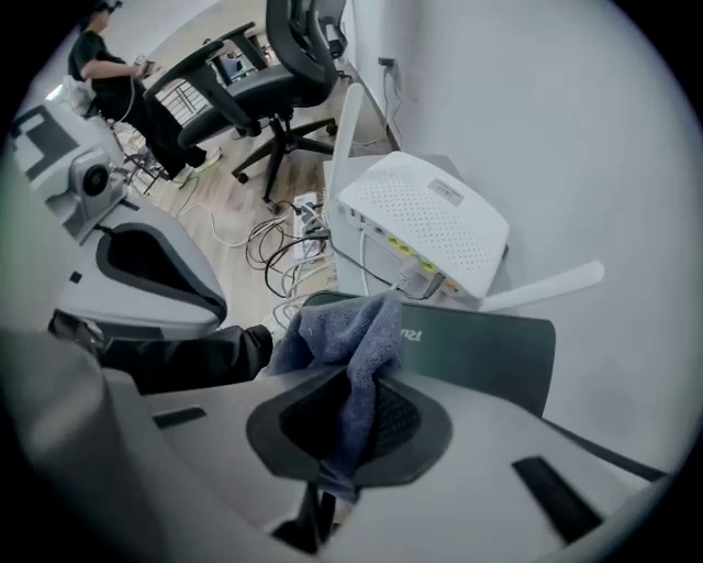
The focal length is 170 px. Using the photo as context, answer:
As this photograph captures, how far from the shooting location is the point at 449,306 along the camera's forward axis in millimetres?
165

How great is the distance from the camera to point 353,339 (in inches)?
3.69

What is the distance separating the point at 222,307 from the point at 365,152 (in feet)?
3.079

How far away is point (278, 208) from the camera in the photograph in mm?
675

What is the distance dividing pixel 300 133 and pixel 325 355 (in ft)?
3.349

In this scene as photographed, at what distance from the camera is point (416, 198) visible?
15.6 centimetres

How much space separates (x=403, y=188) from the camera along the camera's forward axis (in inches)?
6.28

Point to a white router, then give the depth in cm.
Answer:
(430, 225), 14.9 cm

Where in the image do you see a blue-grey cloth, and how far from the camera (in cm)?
[343,329], 9.6 cm

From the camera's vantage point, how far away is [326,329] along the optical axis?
0.098 metres

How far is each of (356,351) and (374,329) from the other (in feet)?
0.058

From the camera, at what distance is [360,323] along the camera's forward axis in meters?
0.094

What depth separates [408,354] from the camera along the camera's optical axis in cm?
11.2

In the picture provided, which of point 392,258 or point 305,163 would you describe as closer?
point 392,258

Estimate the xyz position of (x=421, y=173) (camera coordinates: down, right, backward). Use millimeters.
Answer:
(-127, 76, -166)

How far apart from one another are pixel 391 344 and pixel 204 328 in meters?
0.108

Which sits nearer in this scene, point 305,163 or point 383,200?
point 383,200

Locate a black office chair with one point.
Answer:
(261,96)

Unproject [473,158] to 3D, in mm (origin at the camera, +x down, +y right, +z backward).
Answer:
(-232, 222, -229)

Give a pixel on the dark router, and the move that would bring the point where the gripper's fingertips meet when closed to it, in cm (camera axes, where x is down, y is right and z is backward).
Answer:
[483,345], offset (-0.1, 11.2, -0.5)

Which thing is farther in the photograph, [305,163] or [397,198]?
[305,163]
